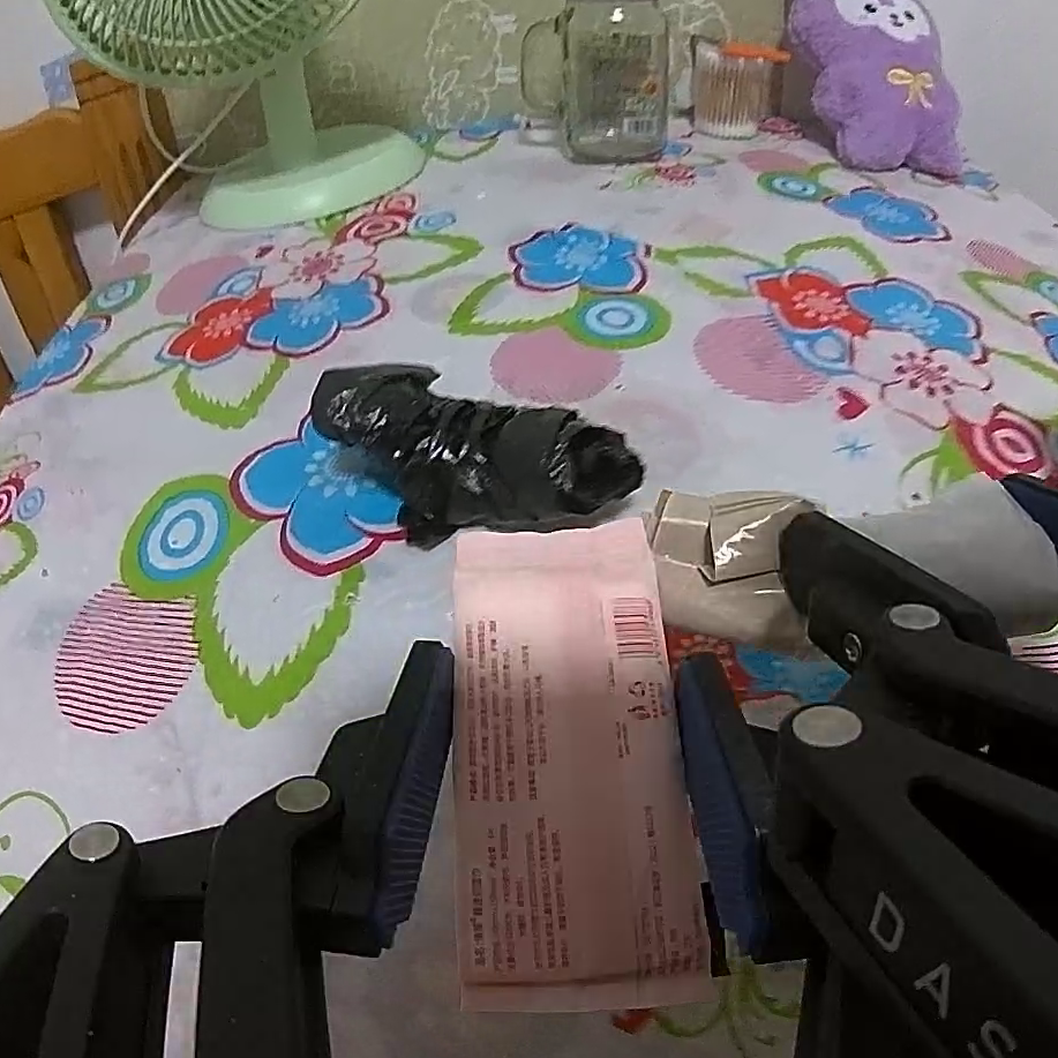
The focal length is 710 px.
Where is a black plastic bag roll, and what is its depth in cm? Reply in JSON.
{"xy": [478, 455], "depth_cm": 21.5}
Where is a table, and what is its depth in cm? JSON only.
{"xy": [607, 368], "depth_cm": 29.2}
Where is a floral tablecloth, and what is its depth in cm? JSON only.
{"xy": [89, 714], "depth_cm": 17.8}
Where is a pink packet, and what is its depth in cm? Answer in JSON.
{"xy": [568, 770], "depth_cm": 11.0}
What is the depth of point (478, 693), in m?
0.12
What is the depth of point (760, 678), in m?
0.19
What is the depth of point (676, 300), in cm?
33.1
